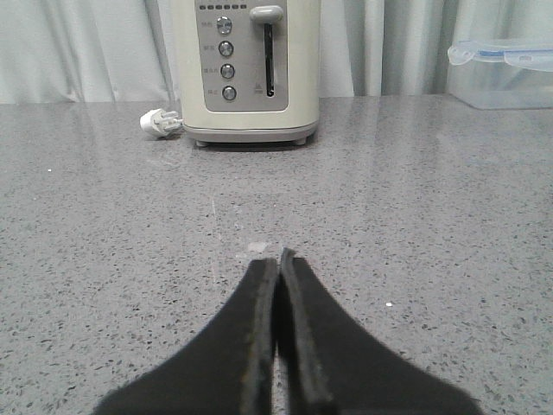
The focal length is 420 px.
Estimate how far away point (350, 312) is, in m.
0.221
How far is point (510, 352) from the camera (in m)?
0.195
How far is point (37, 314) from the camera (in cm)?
22.7
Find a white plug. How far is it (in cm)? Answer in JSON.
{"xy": [158, 123], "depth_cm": 47.9}
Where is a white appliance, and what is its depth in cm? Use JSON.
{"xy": [248, 52], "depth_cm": 39.8}
